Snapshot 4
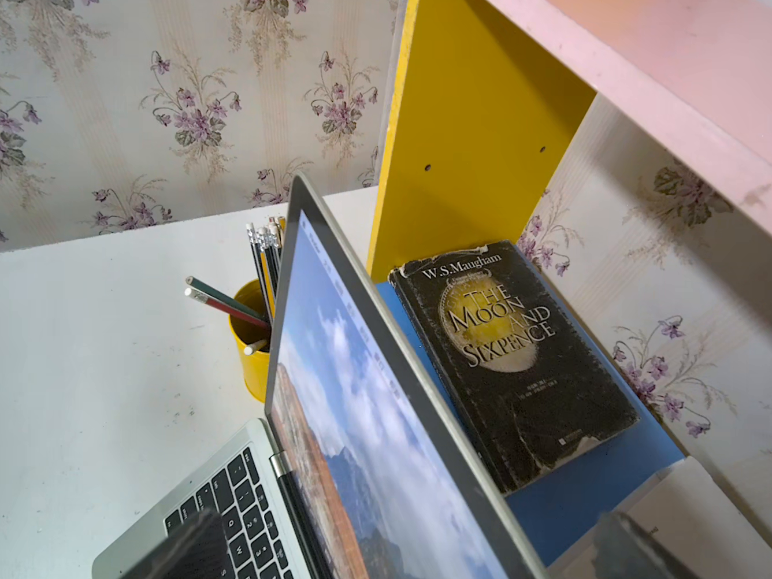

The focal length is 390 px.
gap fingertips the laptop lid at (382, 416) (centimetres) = 4.9
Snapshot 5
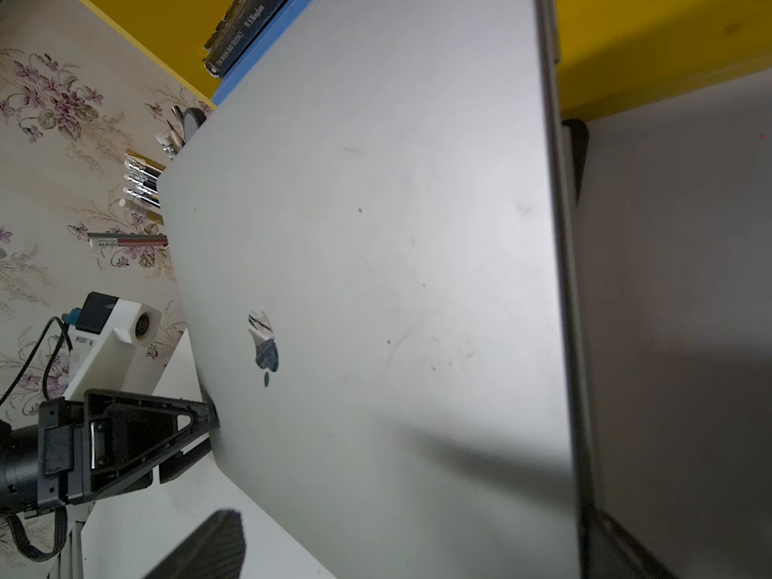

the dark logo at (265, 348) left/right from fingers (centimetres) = 6.7 left
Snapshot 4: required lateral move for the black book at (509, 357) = right
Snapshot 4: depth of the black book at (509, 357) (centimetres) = 36.0
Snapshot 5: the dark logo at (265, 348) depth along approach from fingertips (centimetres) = 9.8
